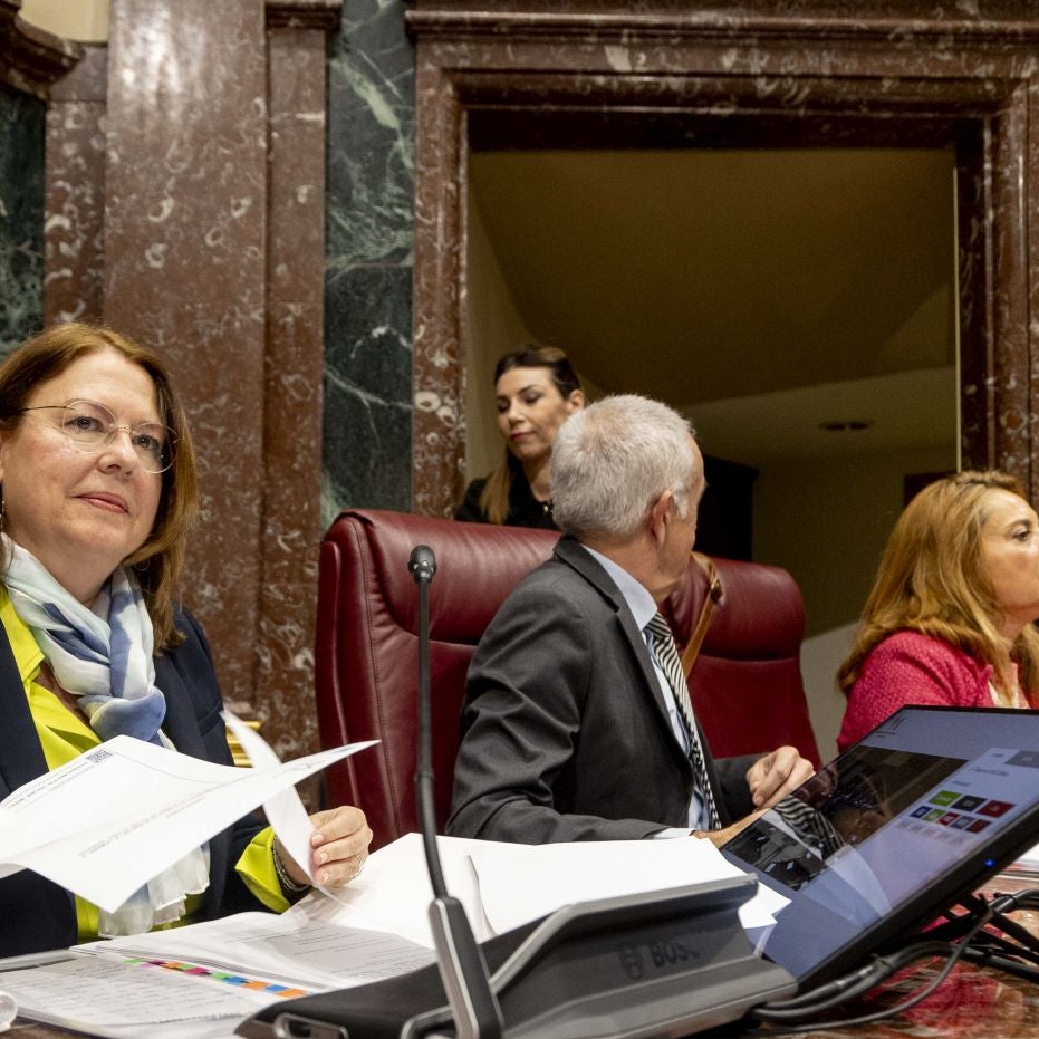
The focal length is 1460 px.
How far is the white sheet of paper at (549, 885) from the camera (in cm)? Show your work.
Opposite edges: (337, 890), (786, 899)
Actual size ~ 32.9 cm
Size in pixels = sqrt((786 - 337)**2 + (899 - 890)**2) = 449 px
Depth = focal length * actual size / size in pixels = 1460 * 32.9 / 449 = 107.0 cm
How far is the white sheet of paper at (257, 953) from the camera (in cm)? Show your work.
Opposite edges: (83, 946), (433, 959)
Actual size ~ 23.1 cm
Size in pixels = sqrt((433 - 83)**2 + (959 - 946)**2) = 350 px
Depth = focal length * actual size / size in pixels = 1460 * 23.1 / 350 = 96.4 cm
